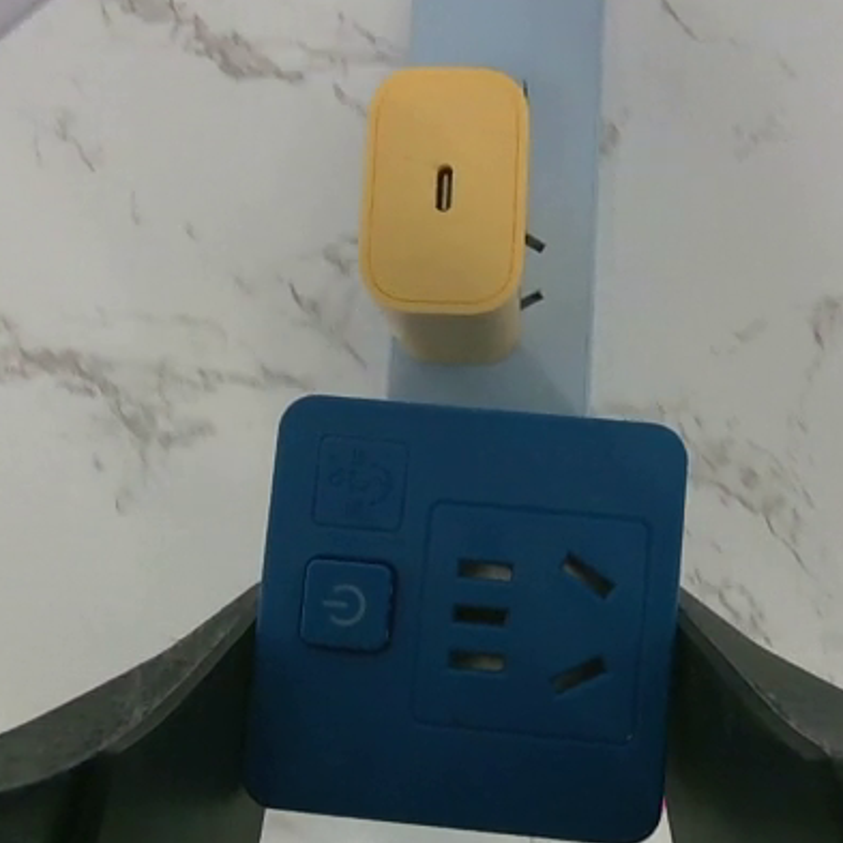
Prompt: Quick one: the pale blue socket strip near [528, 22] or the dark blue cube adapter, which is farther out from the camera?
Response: the pale blue socket strip

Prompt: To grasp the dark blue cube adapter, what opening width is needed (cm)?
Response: about 5.8 centimetres

